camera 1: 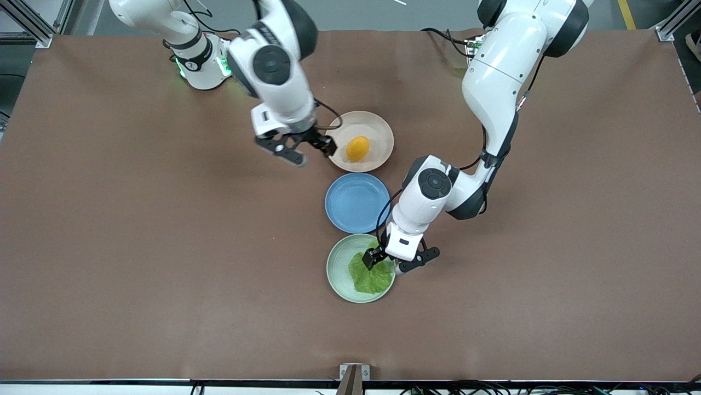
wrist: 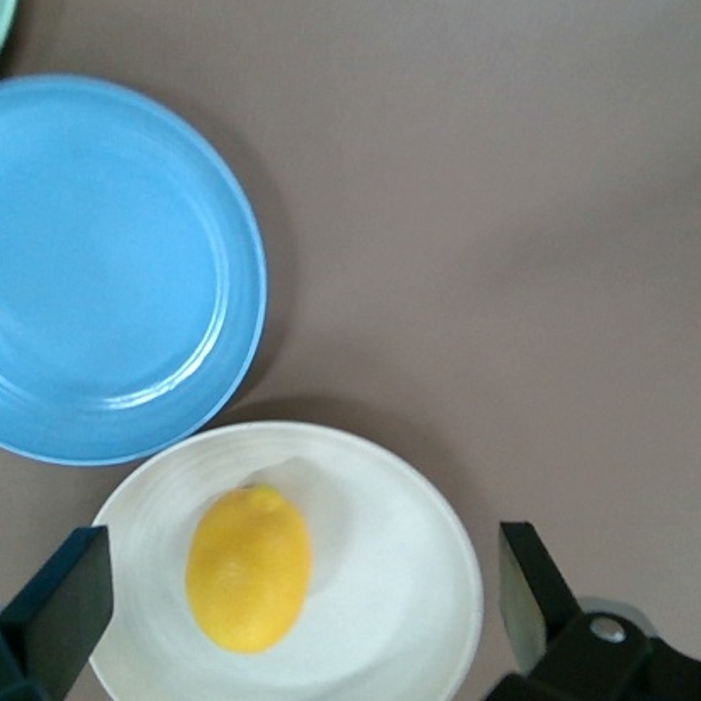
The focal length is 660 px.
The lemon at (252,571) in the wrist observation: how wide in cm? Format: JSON {"answer_cm": 6.1}
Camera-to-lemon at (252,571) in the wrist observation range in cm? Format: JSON {"answer_cm": 31.1}
